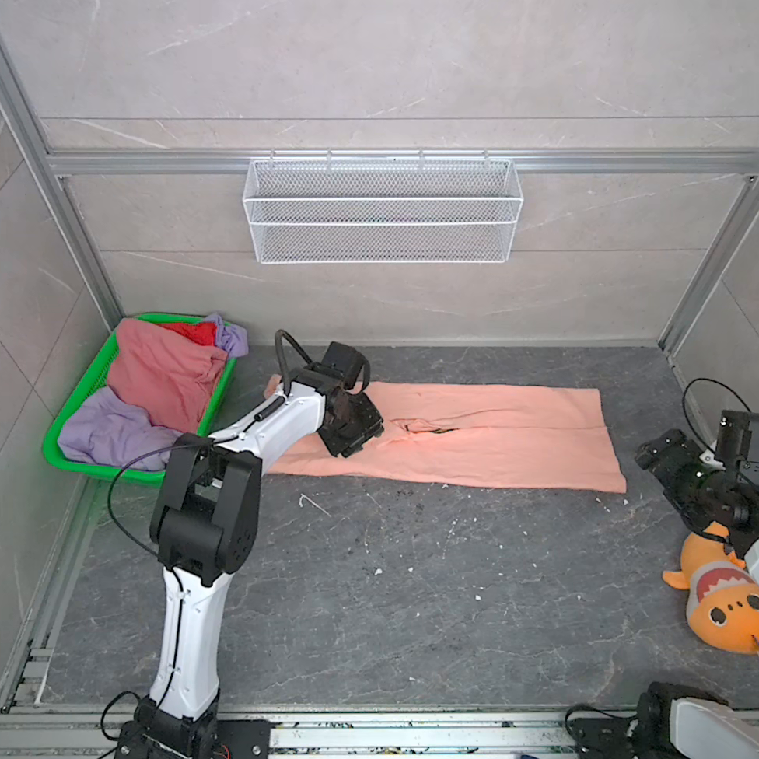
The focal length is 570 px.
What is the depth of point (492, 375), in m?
1.185
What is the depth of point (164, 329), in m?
1.073
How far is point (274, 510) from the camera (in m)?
0.983
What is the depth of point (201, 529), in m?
0.569
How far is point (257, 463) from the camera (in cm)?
56.6
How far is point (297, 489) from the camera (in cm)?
101.0
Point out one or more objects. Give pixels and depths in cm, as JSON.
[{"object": "dusty rose t-shirt", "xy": [171, 376], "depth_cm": 107.0}, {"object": "red t-shirt", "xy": [205, 333], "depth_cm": 107.7}]
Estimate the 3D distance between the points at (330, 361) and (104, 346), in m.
0.540
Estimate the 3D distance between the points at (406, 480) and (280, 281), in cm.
47.4
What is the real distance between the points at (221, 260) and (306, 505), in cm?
49.7
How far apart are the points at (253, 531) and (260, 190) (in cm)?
59.1
